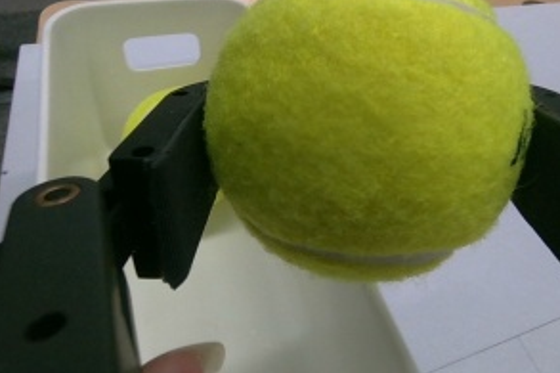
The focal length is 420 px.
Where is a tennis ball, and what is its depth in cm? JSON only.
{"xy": [369, 100], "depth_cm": 7.3}
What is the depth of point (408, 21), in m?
0.073
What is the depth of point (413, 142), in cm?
7.3
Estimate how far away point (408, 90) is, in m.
0.073
